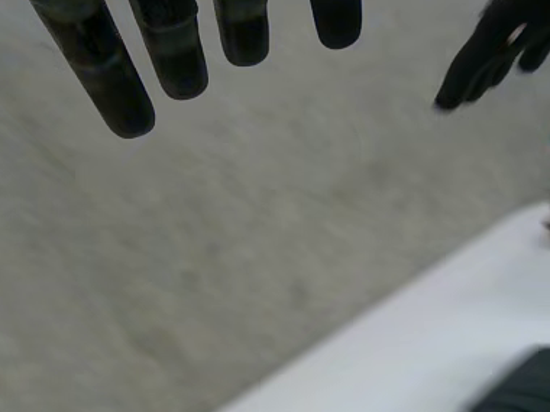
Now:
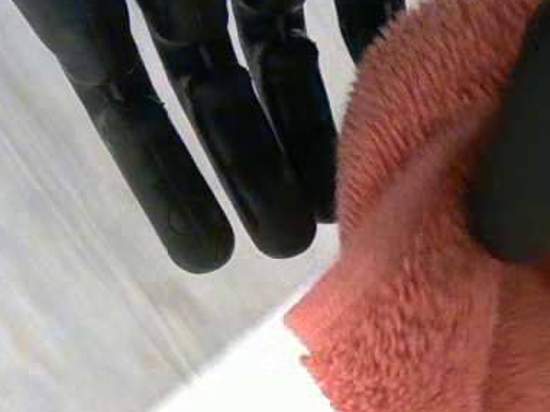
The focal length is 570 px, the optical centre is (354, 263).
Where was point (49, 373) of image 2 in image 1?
[13, 410]
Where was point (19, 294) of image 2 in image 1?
out of view
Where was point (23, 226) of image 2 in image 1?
[9, 253]
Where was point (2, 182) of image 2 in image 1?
out of view
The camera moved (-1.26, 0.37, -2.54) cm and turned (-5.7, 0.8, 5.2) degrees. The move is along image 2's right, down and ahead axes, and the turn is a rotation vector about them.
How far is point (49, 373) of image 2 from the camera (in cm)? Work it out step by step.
Match in image 1: (13, 410)
Lens distortion: small
Corrected for the turn = (13, 410) rotated by (5.7, -0.8, -5.2) degrees = (22, 382)
Parallax in x = 22 - 49 = -27 px
Pixels from centre = 22 - 354 = -332 px
Depth = (focal length * move right - pixels from centre * move ahead) / parallax = (570 * (-1.26) - (-332) * (-2.54)) / (-27) = (-718.2 - 843.28) / (-27) = -1561.48 / (-27) = 57.8 cm
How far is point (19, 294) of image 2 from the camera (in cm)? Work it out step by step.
Match in image 1: out of view, so can't triangulate
Depth ~ 56.0 cm
